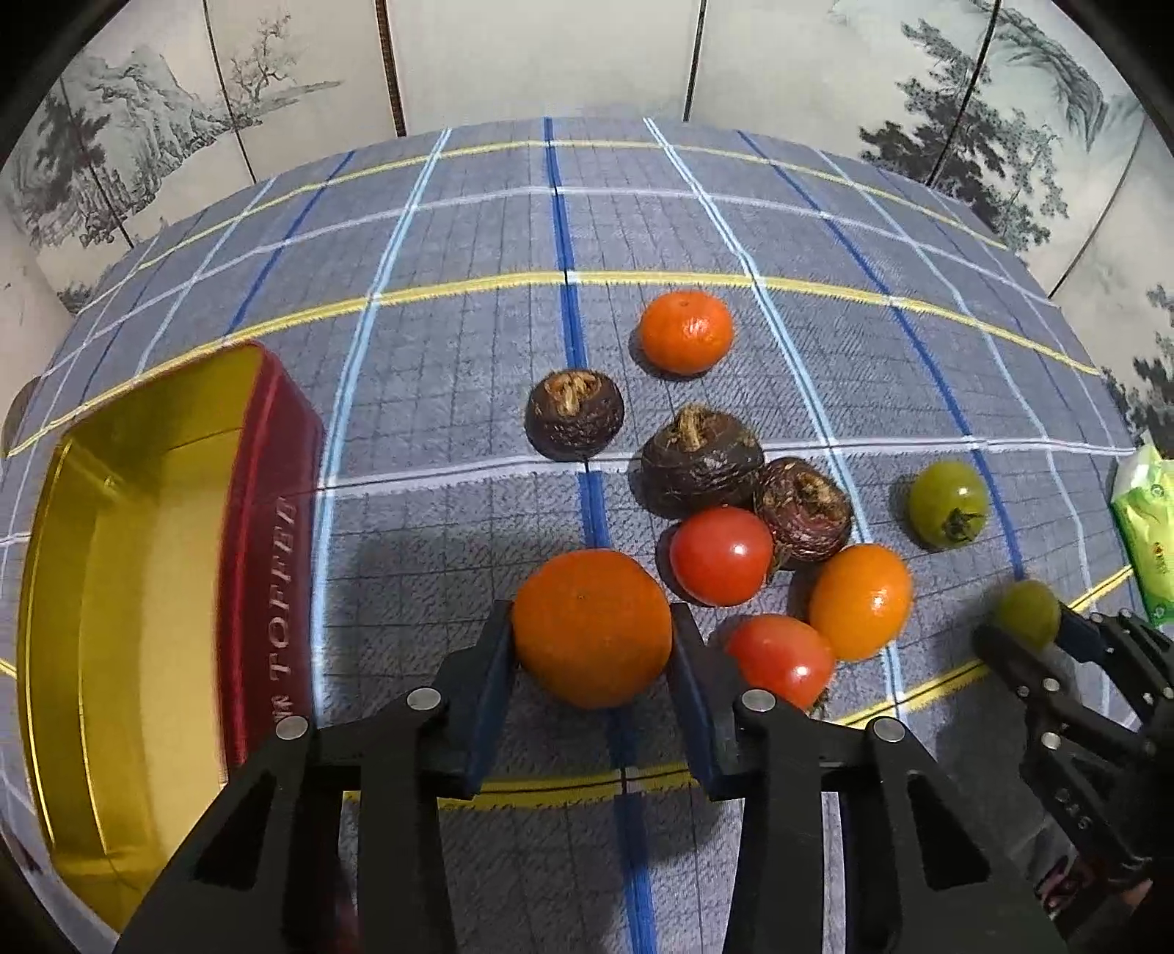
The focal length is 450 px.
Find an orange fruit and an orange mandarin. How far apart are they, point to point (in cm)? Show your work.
Orange fruit: at (861, 601), depth ≈ 11.4 cm
Orange mandarin: at (591, 627), depth ≈ 9.5 cm
Offset in the image plane ≈ 8.1 cm
Depth offset = 11.4 - 9.5 = 1.9 cm
Distance = sqrt(offset in the image plane^2 + depth offset^2) = sqrt(8.1^2 + 1.9^2) = 8.3 cm
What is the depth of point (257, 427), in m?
0.115
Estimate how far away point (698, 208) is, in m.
0.254
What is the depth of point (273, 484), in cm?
12.2
